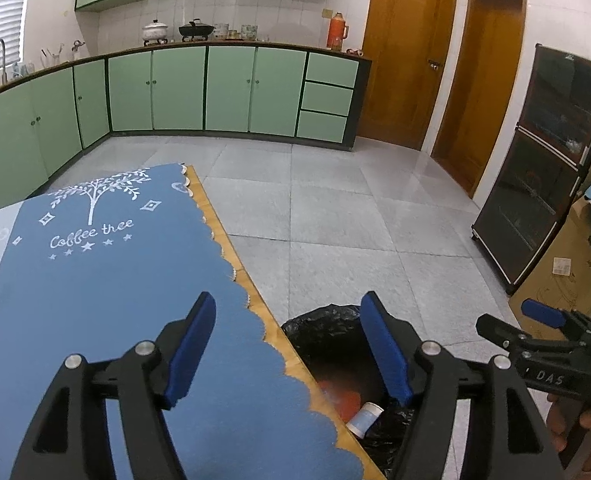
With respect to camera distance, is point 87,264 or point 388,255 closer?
point 87,264

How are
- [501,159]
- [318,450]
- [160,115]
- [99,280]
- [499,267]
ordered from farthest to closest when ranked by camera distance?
[160,115], [501,159], [499,267], [99,280], [318,450]

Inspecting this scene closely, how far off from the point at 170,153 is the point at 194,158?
8.49 inches

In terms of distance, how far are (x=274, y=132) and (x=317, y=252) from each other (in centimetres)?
125.7

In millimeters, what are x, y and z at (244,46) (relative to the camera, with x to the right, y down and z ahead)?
(-358, -1372, 1484)

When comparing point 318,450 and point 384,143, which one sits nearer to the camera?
point 318,450

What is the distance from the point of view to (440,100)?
216.3cm

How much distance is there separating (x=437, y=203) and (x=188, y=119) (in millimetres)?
1970

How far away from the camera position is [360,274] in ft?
3.348

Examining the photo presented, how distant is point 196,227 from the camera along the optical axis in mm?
315

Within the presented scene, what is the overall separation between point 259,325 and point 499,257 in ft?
4.593

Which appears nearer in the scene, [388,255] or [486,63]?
[388,255]

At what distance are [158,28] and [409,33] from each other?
2271 millimetres

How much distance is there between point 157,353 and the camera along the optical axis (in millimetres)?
71

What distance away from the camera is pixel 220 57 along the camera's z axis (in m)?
1.529

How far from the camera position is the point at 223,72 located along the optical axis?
5.276ft

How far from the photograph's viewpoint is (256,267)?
97.3cm

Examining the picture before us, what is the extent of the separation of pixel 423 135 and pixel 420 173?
80.7cm

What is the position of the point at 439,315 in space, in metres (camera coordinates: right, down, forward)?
(0.563, 0.299, 0.896)

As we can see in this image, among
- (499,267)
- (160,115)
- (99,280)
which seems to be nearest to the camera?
(99,280)

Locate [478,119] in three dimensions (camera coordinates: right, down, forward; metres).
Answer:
(1.729, -1.107, 1.847)

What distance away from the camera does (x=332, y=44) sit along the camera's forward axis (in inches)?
63.16

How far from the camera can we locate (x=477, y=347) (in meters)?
0.784
